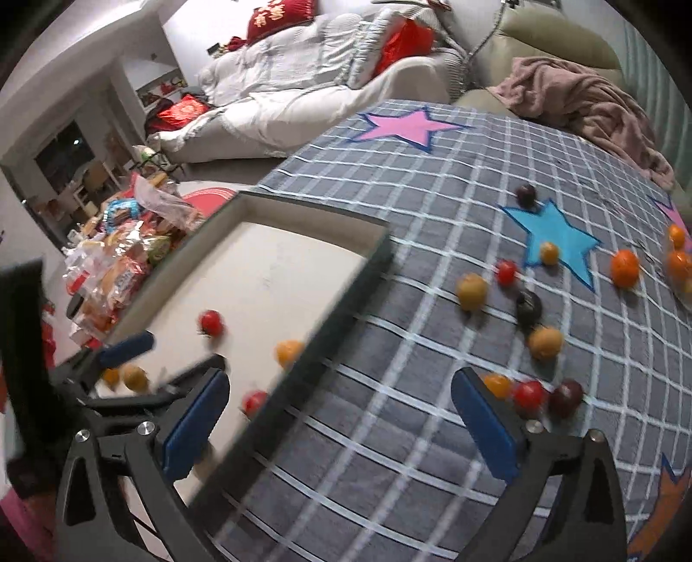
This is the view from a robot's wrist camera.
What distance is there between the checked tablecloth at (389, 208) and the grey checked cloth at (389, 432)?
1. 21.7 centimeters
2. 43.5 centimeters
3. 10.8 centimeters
1
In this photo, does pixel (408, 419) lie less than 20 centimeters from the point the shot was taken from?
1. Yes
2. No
1
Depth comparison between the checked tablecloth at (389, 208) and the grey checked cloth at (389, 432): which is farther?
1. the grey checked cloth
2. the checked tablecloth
2
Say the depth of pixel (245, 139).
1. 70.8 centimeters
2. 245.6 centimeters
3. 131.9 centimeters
3
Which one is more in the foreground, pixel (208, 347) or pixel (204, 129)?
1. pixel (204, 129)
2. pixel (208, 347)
2
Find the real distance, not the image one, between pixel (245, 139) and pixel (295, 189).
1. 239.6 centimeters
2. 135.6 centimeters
2
